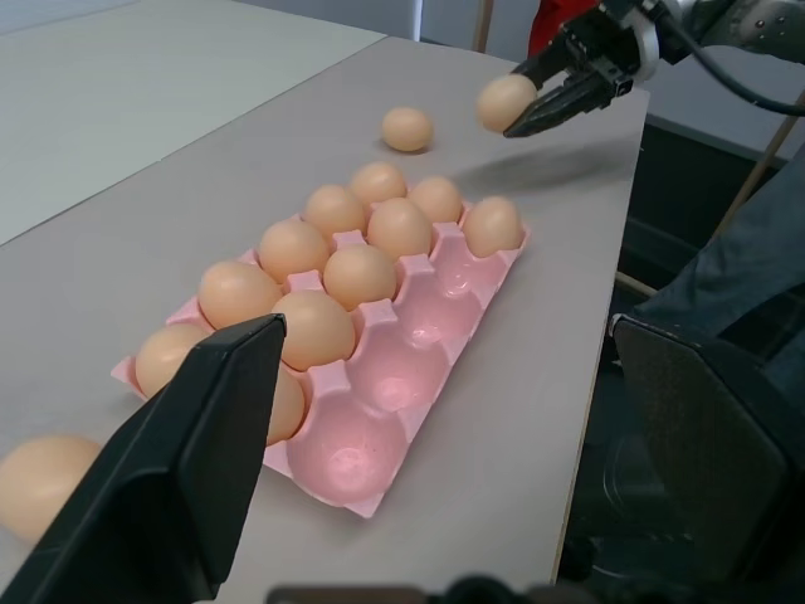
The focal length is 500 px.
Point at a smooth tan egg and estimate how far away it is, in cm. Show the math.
Location: (493, 225)
Opposite edges: (464, 233), (520, 218)
Size in the image = sqrt((520 - 464)**2 + (233 - 218)**2) = 58 px
Real size ~ 3.7 cm
Distance from the camera = focal length * real size / size in the image = 500 * 3.7 / 58 = 31.9 cm
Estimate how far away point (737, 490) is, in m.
0.067
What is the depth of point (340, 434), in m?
0.216
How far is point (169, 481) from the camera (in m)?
0.060
